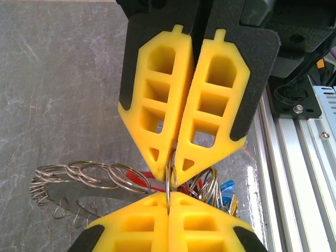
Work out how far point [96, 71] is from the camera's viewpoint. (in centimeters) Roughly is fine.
Its depth is about 39 cm.
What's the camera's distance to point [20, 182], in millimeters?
The depth is 274 mm.
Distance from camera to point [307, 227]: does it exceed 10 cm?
Yep.
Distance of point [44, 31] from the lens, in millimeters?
474 mm.
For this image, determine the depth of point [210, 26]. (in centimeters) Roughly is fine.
Point [210, 26] sits about 7 cm away.
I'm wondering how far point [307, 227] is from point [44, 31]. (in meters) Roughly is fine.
I get 0.60 m.
